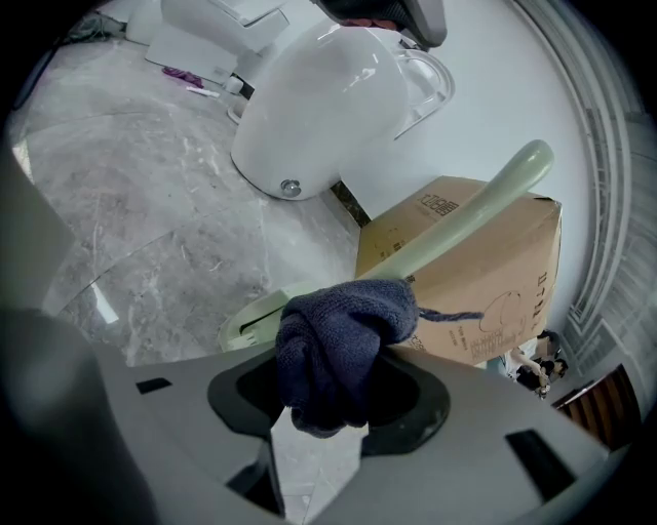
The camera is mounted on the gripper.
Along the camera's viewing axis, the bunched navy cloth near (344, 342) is 6.7 cm out.
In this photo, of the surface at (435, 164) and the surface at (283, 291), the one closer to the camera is the surface at (283, 291).
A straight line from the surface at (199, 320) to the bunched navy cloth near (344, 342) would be 20.2 cm long.
